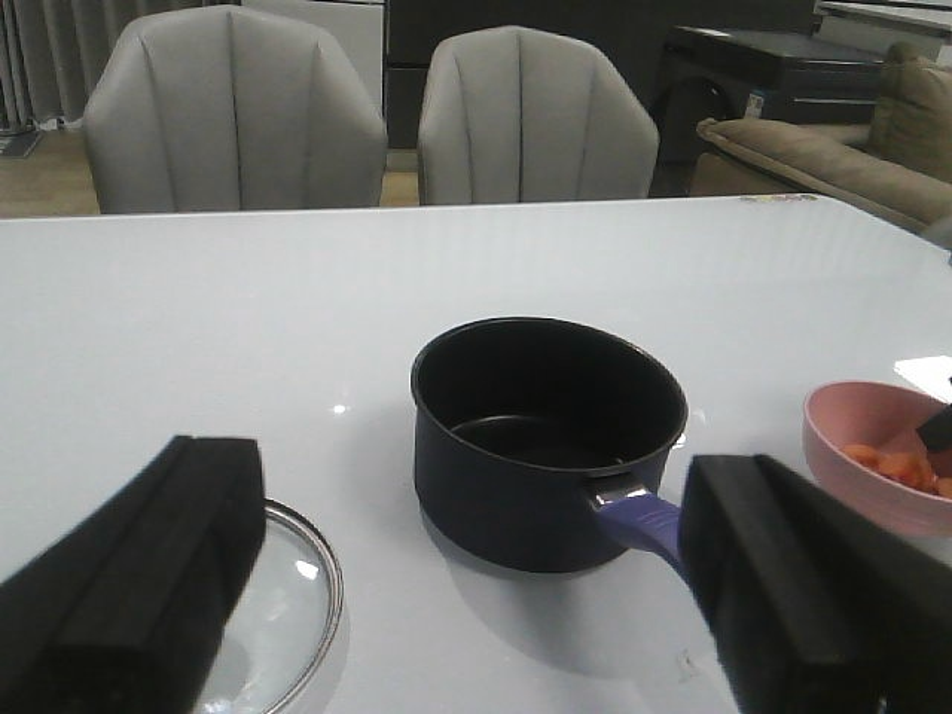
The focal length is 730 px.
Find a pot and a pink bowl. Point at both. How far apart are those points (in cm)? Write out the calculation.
Pot: pixel (551, 420), depth: about 54.5 cm
Pink bowl: pixel (878, 415), depth: about 54.1 cm
Difference across the image: about 24.0 cm
Depth difference = 54.5 - 54.1 = 0.4 cm
Distance = sqrt(difference across the image^2 + depth difference^2) = sqrt(24.0^2 + 0.4^2) = 24.0 cm
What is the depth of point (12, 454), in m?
0.49
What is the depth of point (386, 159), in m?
1.29
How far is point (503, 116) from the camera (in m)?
1.40
